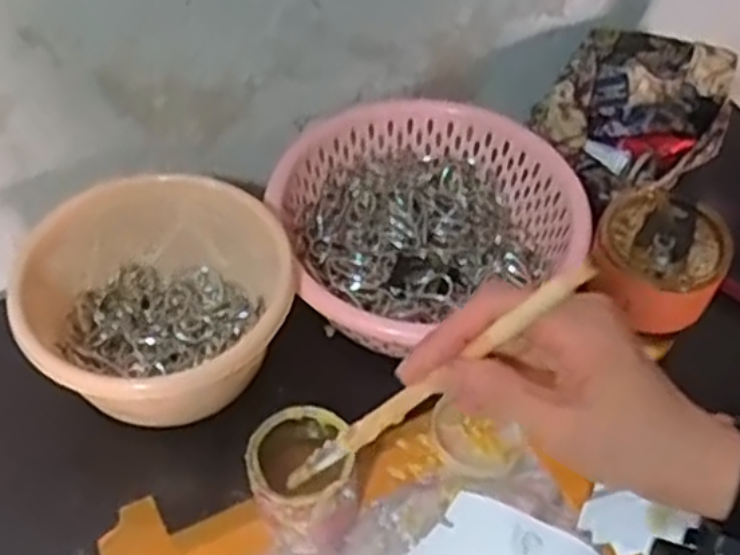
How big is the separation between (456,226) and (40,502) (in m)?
0.386

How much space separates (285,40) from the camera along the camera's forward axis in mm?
635

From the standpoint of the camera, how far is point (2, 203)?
0.625 metres

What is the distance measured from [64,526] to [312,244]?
0.293 m

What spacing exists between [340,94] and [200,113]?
0.365 ft

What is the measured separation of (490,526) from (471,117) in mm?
306

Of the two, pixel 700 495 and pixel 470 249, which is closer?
pixel 700 495

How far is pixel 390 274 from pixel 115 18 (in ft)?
0.834

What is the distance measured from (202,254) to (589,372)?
0.360 metres

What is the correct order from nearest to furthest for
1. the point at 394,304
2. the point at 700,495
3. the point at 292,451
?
the point at 700,495
the point at 292,451
the point at 394,304

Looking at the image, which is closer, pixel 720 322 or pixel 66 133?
pixel 66 133

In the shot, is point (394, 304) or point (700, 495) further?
point (394, 304)

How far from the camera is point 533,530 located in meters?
0.561

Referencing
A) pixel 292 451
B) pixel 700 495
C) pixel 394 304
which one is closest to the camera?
pixel 700 495

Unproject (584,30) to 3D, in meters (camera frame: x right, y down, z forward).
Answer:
(0.173, -0.200, 0.743)

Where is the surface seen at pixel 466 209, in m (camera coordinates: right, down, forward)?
(0.074, -0.052, 0.699)

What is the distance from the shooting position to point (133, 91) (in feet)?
2.017

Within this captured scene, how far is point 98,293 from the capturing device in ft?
2.134

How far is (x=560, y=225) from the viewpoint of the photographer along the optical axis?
26.06 inches

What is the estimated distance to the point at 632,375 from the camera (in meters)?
0.381

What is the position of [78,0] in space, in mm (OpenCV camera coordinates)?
(-177, -168, 554)

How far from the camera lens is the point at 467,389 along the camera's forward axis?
0.403m

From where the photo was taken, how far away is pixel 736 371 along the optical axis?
687 millimetres
